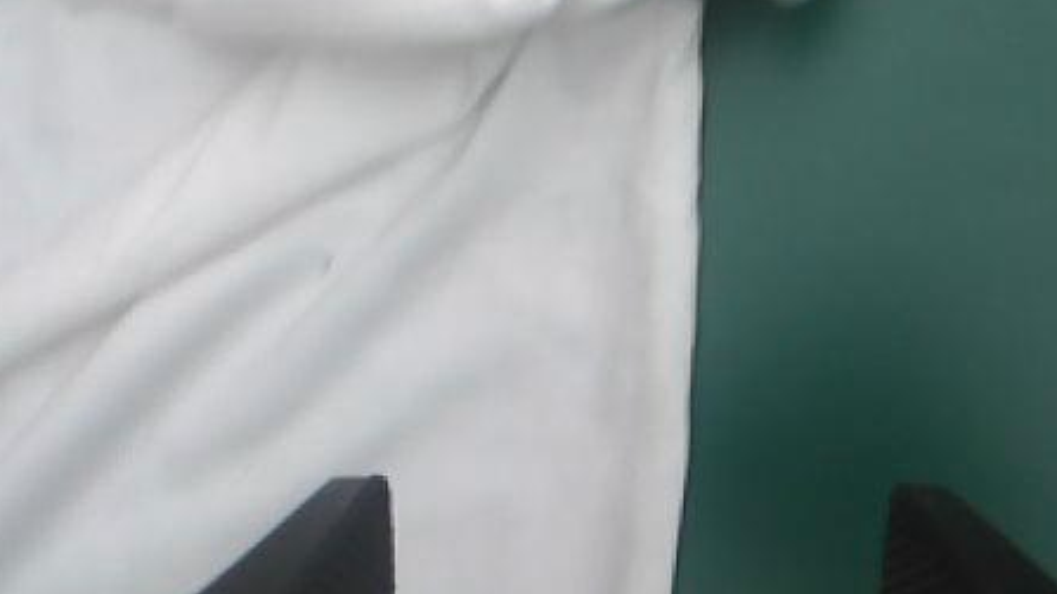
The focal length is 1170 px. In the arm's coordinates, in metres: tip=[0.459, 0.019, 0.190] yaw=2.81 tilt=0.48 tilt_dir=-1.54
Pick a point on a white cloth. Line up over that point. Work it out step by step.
White cloth: pixel (287, 53)
Spot straight below the gripper: (730, 469)
Offset right in the picture ≈ -0.096 m
Offset up in the picture ≈ 0.086 m
Picture right, in the arm's axes = (cos(yaw), sin(yaw)) = (cos(2.81), sin(2.81)) = (-0.946, 0.326)
Picture up, in the arm's axes = (-sin(yaw), cos(yaw)) = (-0.326, -0.946)
Move = offset right × picture right + offset up × picture up = -0.096 × (-0.946, 0.326) + 0.086 × (-0.326, -0.946) = (0.063, -0.113) m
Goal = tip + move = (0.459, 0.019) + (0.063, -0.113) = (0.522, -0.094) m
Length of the move = √(0.063² + (-0.113)²) = 0.129 m
Lined up already (within 0.02 m)? 0.129 ≥ 0.02, so no
